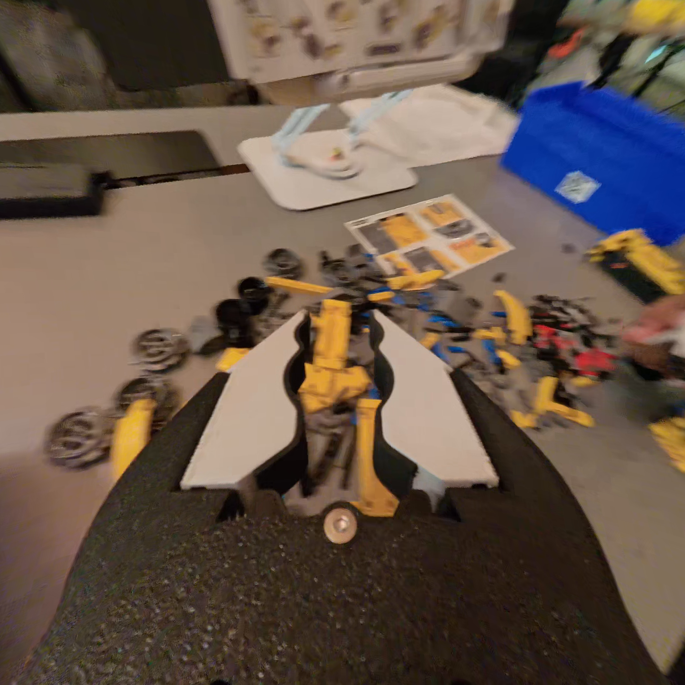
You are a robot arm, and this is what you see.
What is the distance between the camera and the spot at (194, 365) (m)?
0.24 m.
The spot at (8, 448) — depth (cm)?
19 cm.
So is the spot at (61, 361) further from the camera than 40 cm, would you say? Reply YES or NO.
NO.
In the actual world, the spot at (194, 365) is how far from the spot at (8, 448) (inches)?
5 in.
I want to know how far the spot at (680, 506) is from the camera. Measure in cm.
24 cm.
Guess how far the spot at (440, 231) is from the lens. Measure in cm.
39 cm.
